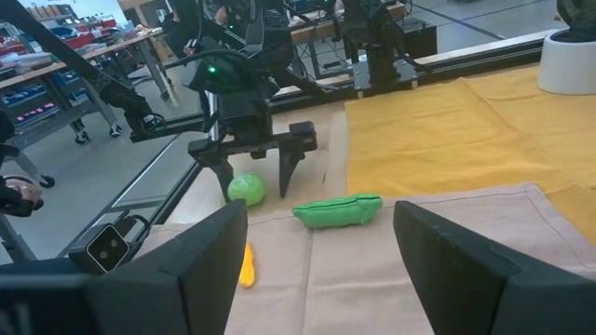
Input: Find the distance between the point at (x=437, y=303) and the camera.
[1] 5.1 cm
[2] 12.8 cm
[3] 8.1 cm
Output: [3] 8.1 cm
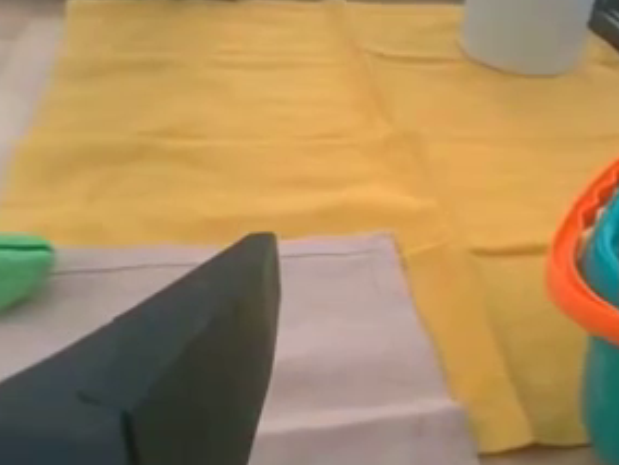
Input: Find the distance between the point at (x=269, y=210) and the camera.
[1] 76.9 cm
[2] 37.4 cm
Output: [2] 37.4 cm
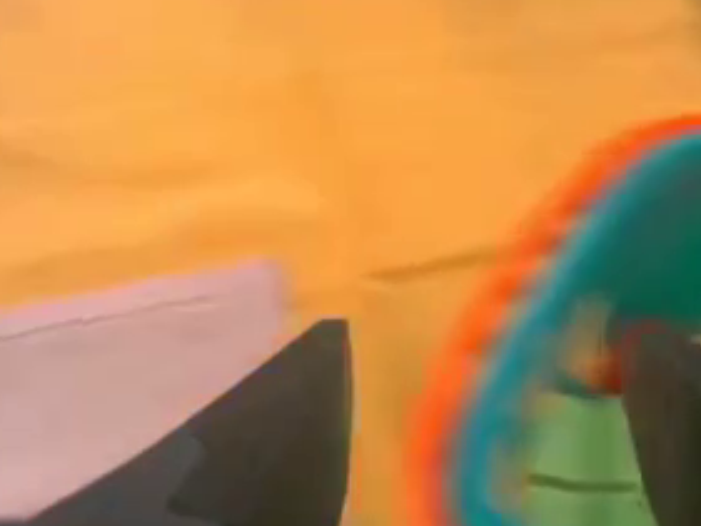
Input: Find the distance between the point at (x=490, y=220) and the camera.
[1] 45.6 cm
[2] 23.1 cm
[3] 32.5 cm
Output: [3] 32.5 cm
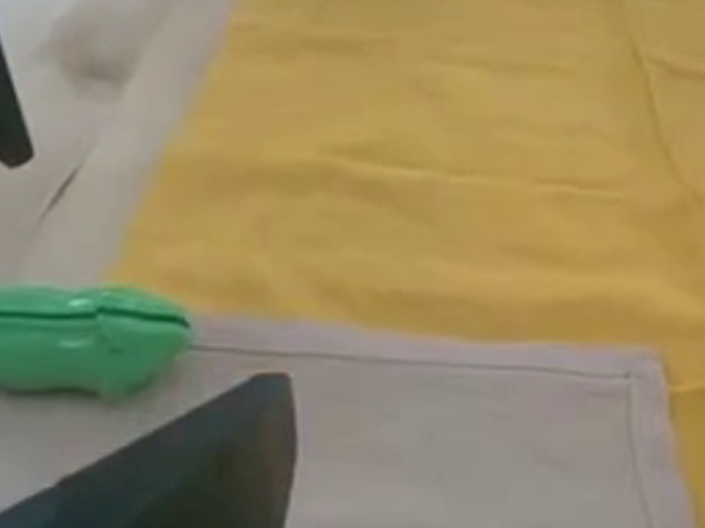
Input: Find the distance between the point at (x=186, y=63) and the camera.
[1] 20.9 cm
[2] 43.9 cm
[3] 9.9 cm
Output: [2] 43.9 cm
